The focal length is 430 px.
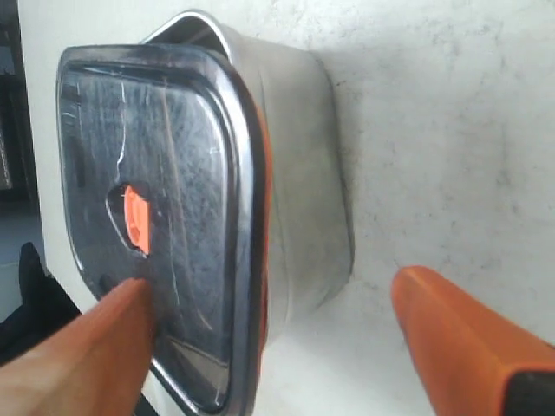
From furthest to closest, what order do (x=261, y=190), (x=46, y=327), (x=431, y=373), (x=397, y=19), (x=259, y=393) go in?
(x=46, y=327) → (x=259, y=393) → (x=397, y=19) → (x=261, y=190) → (x=431, y=373)

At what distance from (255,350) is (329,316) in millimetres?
86

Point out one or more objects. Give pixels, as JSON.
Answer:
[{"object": "lid", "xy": [165, 173]}]

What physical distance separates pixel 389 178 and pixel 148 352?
115 millimetres

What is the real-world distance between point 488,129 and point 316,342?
14.3 centimetres

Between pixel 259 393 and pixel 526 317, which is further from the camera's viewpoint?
pixel 259 393

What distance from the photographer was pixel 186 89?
140 millimetres

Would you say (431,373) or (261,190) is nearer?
(431,373)

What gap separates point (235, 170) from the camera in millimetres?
128

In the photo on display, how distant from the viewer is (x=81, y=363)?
3.08 inches

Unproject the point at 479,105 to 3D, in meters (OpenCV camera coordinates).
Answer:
(0.069, -0.029, 0.146)

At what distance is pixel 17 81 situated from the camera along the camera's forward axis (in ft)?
4.203

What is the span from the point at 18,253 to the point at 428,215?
4.901ft

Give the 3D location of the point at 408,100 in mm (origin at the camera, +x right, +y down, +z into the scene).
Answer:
(52, -35, 167)

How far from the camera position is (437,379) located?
9.9 centimetres

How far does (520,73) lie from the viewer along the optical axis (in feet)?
0.443

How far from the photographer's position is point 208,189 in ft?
0.454

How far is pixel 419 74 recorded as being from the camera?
162 millimetres
